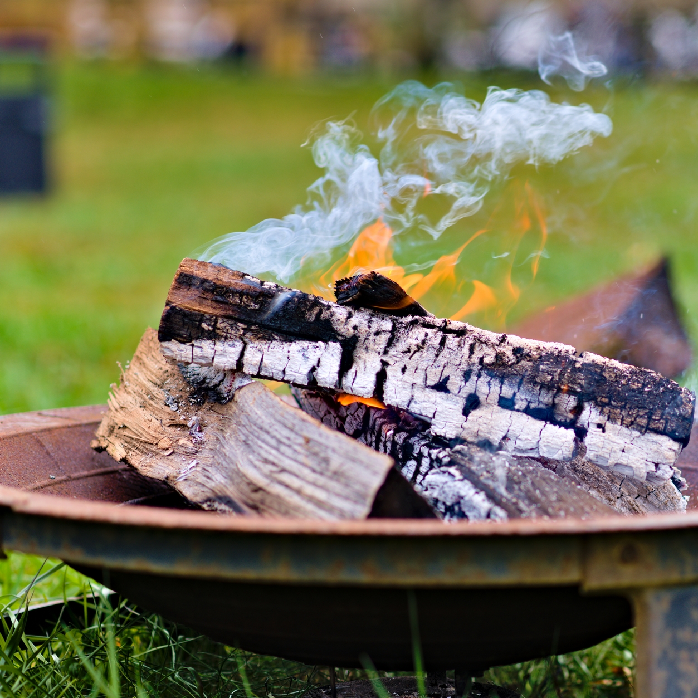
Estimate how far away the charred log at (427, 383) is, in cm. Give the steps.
Edge pixels: (161, 313), (689, 434)
True size ~ 40.1 cm
Size in pixels = sqrt((689 - 161)**2 + (434 - 313)**2) = 542 px
Focal length ~ 2730 px
Depth = focal length * true size / size in pixels = 2730 * 40.1 / 542 = 202.0 cm
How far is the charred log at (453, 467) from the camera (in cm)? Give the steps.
Edge pixels: (293, 394), (615, 512)
True size ~ 25.1 cm
Size in pixels = sqrt((615 - 293)**2 + (512 - 394)**2) = 343 px
Depth = focal length * true size / size in pixels = 2730 * 25.1 / 343 = 199.8 cm
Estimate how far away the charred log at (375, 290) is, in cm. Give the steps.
Edge pixels: (334, 295), (430, 314)
True size ~ 7.2 cm
Size in pixels = sqrt((430 - 334)**2 + (314 - 295)**2) = 98 px
Depth = focal length * true size / size in pixels = 2730 * 7.2 / 98 = 200.6 cm
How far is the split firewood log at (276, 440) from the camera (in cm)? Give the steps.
Edge pixels: (129, 363), (433, 516)
True size ~ 24.8 cm
Size in pixels = sqrt((433 - 129)**2 + (516 - 363)**2) = 340 px
Depth = focal length * true size / size in pixels = 2730 * 24.8 / 340 = 199.1 cm
